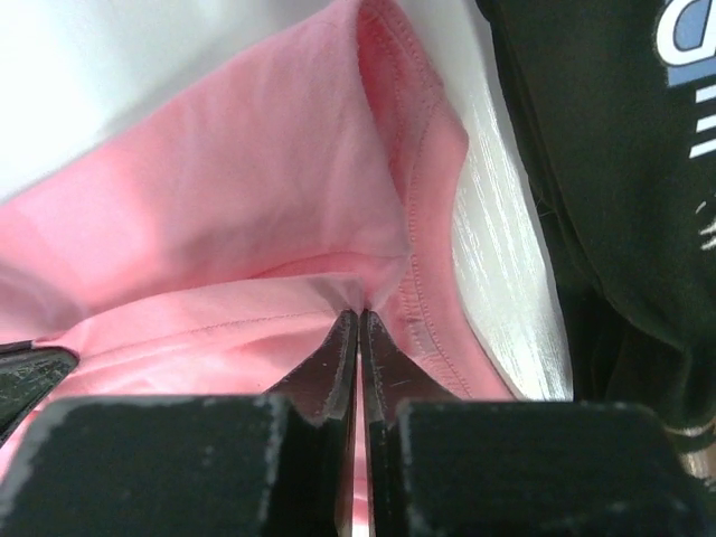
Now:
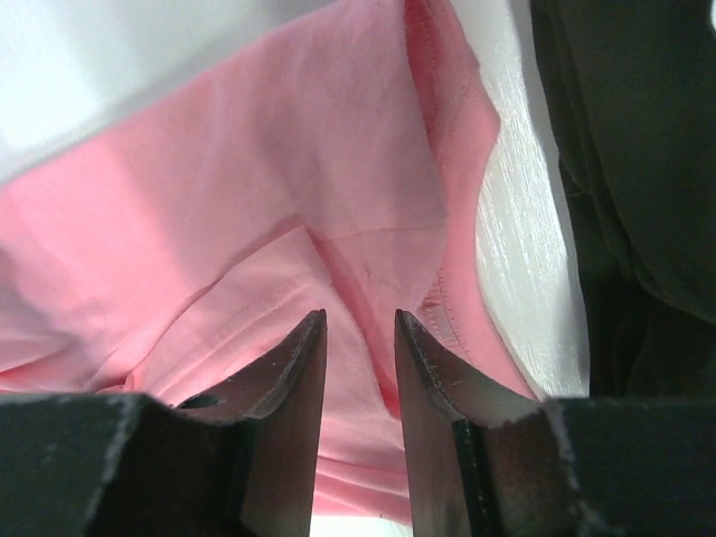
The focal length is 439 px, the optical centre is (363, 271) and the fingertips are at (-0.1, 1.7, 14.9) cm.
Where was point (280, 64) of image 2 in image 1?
[246, 86]
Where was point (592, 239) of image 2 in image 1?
[565, 258]
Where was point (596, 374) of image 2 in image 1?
[578, 383]
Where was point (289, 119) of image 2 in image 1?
[259, 139]
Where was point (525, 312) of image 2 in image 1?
[507, 326]
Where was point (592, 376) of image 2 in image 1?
[575, 385]
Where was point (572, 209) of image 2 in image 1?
[544, 228]
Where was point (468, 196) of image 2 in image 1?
[440, 214]
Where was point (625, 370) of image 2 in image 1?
[604, 380]
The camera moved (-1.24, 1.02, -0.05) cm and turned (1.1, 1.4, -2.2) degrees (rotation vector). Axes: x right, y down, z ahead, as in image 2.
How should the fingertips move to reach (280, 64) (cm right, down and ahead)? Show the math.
Same point in image 1: (246, 86)
Lens distortion: small
With the camera's turn undone = (246, 86) rotated by (-1.1, -1.4, 2.2) degrees = (242, 90)
Shift in x = 242 - 280 = -38 px
Pixels from centre = 242 - 363 = -121 px
Depth = (focal length × move right - pixels from centre × move ahead) / shift = (439 × (-1.24) - (-121) × (-0.05)) / (-38) = (-544.36 - 6.05) / (-38) = -550.41 / (-38) = 14.5 cm
Right of the camera = (x - centre x) × depth / focal length = (280 - 363) × 14.5 / 439 = -2.7 cm
Down from the camera = (y - centre y) × depth / focal length = (64 - 271) × 14.5 / 439 = -6.8 cm
Offset = (right, down, depth) - fingertips = (-2.7, -6.8, 14.5) - (-0.1, 1.7, 14.9) = (-2.6, -8.5, -0.4) cm
Between the fingers? no
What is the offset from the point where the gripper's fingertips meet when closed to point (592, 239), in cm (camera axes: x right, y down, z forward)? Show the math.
Same point in image 1: (565, 258)
Lens distortion: small
With the camera's turn undone = (565, 258) rotated by (-1.1, -1.4, 2.2) degrees = (552, 274)
Shift in x = 552 - 592 = -40 px
Pixels from centre = 552 - 363 = 189 px
Depth = (focal length × move right - pixels from centre × move ahead) / shift = (439 × (-1.24) - 189 × (-0.05)) / (-40) = (-544.36 - (-9.45)) / (-40) = -534.91 / (-40) = 13.4 cm
Right of the camera = (x - centre x) × depth / focal length = (592 - 363) × 13.4 / 439 = 7.0 cm
Down from the camera = (y - centre y) × depth / focal length = (239 - 271) × 13.4 / 439 = -1.0 cm
Offset = (right, down, depth) - fingertips = (7.0, -1.0, 13.4) - (-0.1, 1.7, 14.9) = (7.1, -2.7, -1.5) cm
Between the fingers? no
